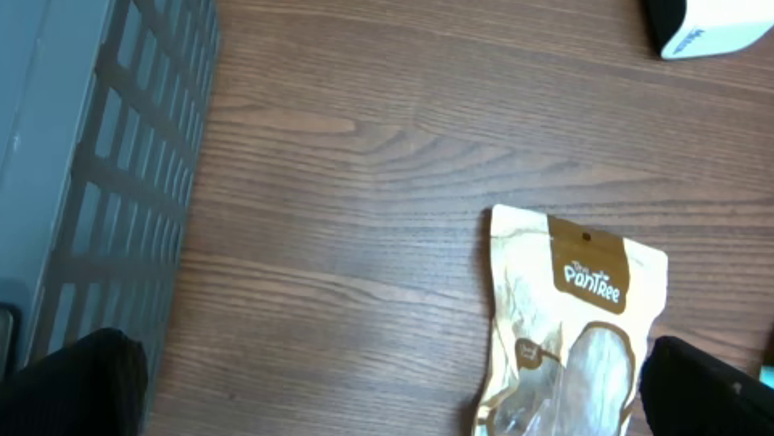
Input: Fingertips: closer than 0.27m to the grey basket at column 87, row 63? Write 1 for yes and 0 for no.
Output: 1
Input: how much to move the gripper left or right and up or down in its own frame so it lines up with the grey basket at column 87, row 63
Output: 0.091m left, then 0.033m up
